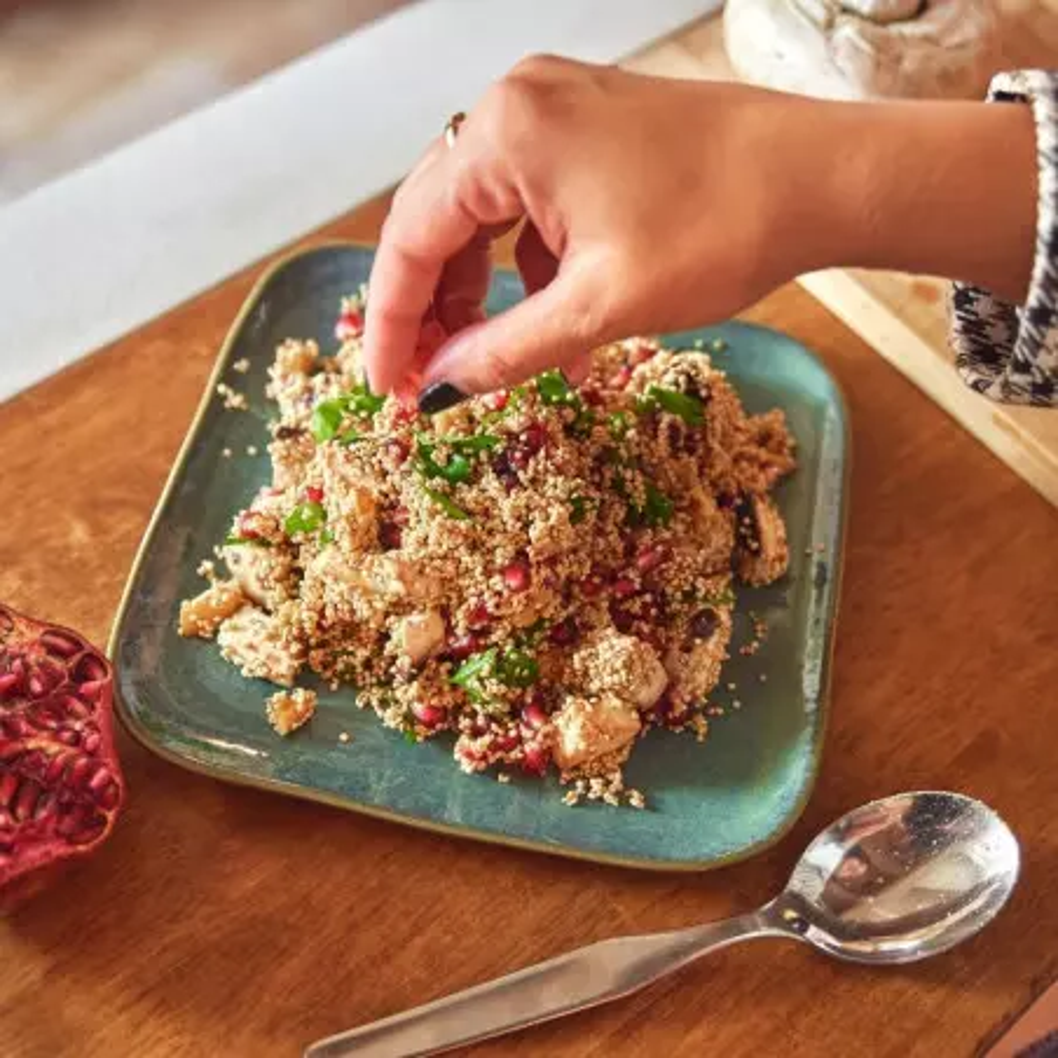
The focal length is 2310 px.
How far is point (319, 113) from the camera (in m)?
0.803
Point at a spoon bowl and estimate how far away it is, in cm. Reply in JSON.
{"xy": [902, 878], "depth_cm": 61.5}
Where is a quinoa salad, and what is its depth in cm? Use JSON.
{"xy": [502, 553], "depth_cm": 63.1}
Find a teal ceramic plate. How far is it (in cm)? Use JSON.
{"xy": [427, 780], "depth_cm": 62.0}
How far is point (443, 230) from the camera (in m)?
0.598
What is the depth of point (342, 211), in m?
0.760
